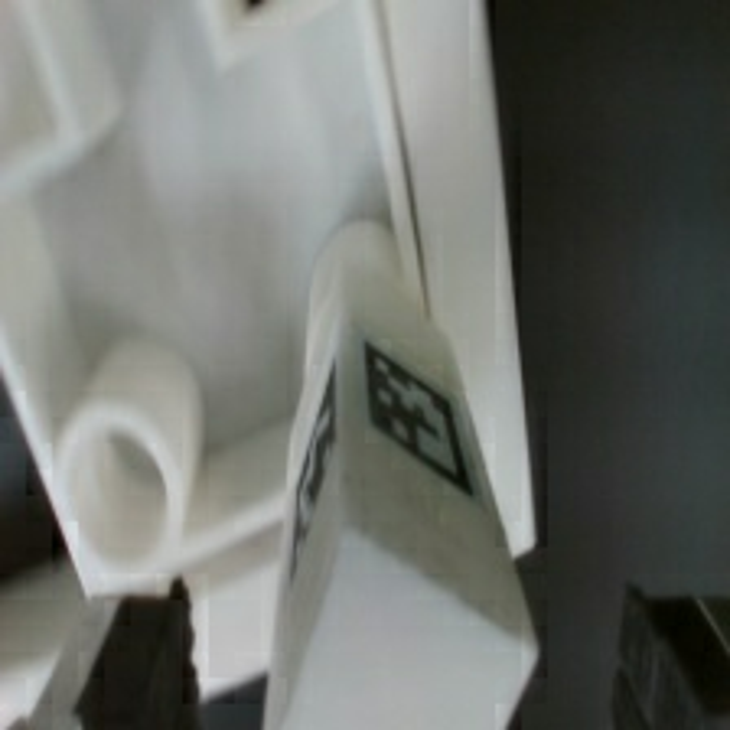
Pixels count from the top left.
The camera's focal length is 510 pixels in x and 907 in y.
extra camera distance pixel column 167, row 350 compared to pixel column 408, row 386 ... 5.0 centimeters.
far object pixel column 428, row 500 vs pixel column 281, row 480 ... Pixel column 281, row 480.
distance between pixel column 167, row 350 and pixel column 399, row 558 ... 10.7 centimeters.
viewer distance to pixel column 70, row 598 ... 16.1 centimeters.
